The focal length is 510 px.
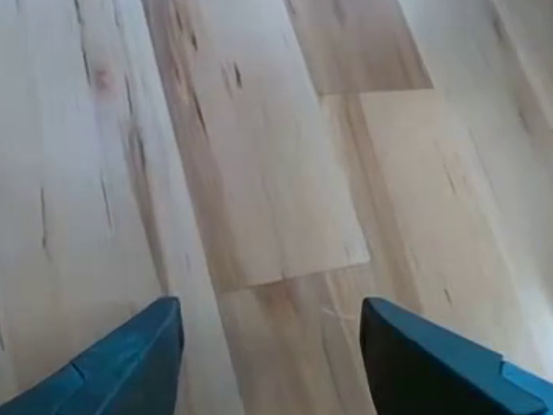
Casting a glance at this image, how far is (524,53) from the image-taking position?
0.192m

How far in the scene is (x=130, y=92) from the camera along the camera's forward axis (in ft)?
0.412

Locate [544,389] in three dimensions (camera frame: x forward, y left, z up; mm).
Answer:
(70, -35, -24)

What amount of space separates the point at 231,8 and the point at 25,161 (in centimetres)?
7.4

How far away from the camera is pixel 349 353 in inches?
4.89

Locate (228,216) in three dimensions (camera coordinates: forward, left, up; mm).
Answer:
(124, 12, -2)

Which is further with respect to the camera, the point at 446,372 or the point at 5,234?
the point at 5,234

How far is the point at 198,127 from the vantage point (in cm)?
13.0

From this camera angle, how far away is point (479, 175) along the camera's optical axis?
0.532 feet

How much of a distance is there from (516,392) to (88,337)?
78mm

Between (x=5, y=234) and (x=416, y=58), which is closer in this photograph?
(x=5, y=234)

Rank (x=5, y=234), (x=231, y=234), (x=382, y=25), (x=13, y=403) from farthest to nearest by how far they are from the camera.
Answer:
(x=382, y=25) > (x=231, y=234) > (x=5, y=234) > (x=13, y=403)

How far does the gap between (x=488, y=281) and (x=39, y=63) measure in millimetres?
133

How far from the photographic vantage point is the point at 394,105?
15.9 cm

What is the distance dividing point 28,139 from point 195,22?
57mm

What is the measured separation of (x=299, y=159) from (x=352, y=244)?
26 mm

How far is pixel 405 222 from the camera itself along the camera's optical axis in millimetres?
145

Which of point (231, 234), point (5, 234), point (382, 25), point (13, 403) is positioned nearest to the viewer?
point (13, 403)

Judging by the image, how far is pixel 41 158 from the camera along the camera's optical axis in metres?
0.111

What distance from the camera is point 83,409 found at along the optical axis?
0.058 meters

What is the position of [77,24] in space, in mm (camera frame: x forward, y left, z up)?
(126, 51, 46)

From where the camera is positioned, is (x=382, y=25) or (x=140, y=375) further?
(x=382, y=25)

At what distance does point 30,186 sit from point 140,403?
2.35 inches
